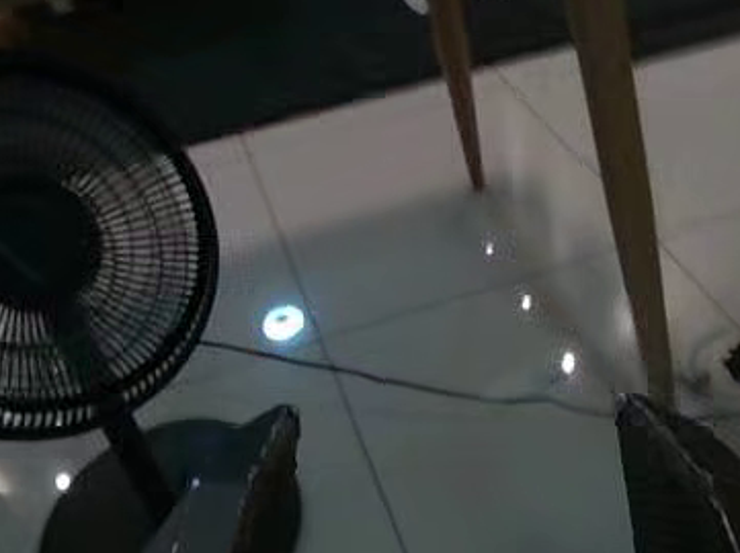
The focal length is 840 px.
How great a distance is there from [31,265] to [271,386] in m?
0.492

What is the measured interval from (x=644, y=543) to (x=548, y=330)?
1.104 metres

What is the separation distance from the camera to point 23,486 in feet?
3.450

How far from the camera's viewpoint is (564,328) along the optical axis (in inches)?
46.40

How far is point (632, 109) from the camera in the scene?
82.9cm

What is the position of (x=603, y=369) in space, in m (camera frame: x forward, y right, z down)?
(1.111, 0.310, 0.122)

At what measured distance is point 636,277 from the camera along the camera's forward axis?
37.05 inches

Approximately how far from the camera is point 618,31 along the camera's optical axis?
0.773 meters

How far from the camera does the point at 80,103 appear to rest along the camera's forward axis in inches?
27.07

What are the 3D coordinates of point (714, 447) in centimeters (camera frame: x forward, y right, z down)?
(9.1, 3.8, 1.9)

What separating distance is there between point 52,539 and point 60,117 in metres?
0.525

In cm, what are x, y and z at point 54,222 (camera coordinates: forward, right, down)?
(70.7, -25.7, -4.5)

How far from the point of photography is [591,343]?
115.1 cm

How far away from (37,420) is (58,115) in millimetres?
247

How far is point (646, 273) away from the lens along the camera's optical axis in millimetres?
929

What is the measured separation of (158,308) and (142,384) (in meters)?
0.068

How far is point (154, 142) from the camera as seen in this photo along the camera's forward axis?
2.358ft
